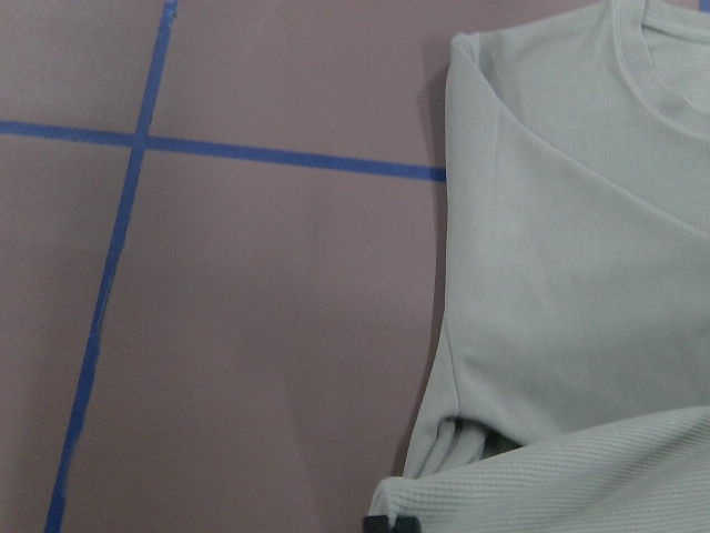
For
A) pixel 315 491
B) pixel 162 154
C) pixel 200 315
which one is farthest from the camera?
pixel 162 154

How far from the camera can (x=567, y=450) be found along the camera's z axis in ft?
0.774

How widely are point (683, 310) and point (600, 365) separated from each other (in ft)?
0.216

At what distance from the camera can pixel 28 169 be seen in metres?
0.364

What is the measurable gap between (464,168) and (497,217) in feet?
0.135

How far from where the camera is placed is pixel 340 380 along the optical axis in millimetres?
329

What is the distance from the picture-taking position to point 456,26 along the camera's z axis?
0.380 meters

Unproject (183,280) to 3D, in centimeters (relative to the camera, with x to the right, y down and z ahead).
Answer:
(-11.6, 0.7, 34.7)

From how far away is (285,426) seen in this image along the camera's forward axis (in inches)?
12.76

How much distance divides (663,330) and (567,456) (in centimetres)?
14.5

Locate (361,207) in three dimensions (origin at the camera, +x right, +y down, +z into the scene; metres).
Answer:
(0.004, -0.043, 0.353)

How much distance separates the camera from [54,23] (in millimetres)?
391

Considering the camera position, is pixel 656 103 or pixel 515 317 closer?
pixel 515 317

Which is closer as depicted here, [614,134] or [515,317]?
[515,317]

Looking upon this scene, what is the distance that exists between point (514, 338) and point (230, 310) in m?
0.185

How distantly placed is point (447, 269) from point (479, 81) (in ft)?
0.458

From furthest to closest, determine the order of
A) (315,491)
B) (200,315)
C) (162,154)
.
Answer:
(162,154)
(200,315)
(315,491)

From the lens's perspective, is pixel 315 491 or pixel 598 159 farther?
pixel 598 159

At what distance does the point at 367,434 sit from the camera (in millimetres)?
321

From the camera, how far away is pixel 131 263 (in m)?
0.349

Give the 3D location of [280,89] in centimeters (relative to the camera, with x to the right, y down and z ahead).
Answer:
(-5.5, -13.0, 37.4)

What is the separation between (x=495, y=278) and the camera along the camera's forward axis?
1.108 ft

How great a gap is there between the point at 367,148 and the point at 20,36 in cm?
28.1
